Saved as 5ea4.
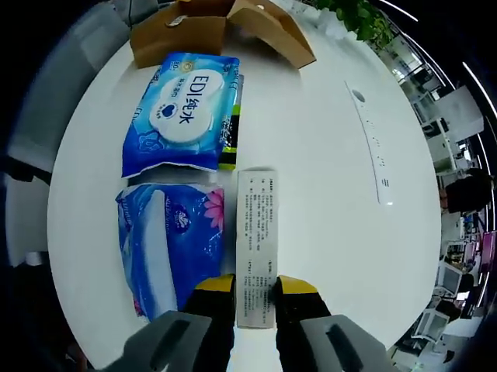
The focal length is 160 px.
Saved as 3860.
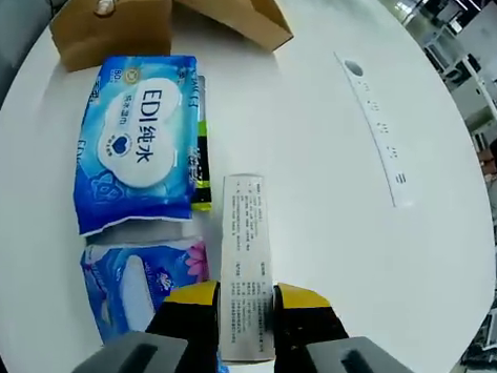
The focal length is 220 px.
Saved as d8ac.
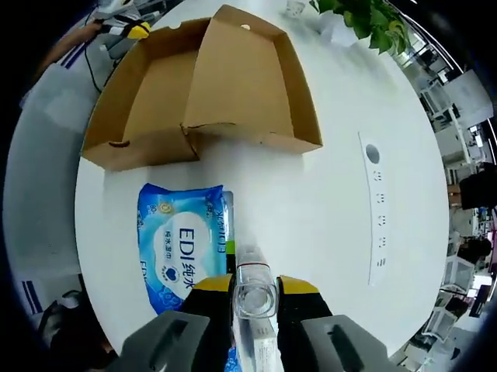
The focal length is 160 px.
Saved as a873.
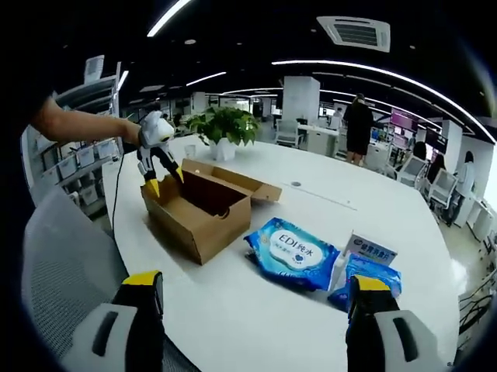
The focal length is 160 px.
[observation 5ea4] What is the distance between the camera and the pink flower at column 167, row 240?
3.7 inches.
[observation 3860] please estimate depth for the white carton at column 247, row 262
4.6 inches.
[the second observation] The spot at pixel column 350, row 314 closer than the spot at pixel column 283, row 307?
No.
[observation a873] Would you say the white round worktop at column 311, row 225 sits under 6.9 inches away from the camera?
No.
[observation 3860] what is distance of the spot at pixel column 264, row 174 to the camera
8.8 inches.
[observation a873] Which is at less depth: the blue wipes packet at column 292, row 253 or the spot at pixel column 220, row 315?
The spot at pixel column 220, row 315.
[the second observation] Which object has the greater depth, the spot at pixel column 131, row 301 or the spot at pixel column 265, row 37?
The spot at pixel column 265, row 37.
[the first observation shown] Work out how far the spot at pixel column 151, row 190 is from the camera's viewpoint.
3.8 inches.
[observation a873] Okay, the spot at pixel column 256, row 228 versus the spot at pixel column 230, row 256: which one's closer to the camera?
The spot at pixel column 230, row 256.
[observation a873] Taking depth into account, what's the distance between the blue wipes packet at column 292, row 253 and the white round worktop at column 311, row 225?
5.8 inches.
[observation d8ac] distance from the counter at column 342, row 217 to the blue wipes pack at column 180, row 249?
9.1 inches.
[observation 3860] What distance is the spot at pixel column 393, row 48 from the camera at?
17.6 inches.
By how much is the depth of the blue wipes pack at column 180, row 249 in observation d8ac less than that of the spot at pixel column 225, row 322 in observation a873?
1.1 inches.
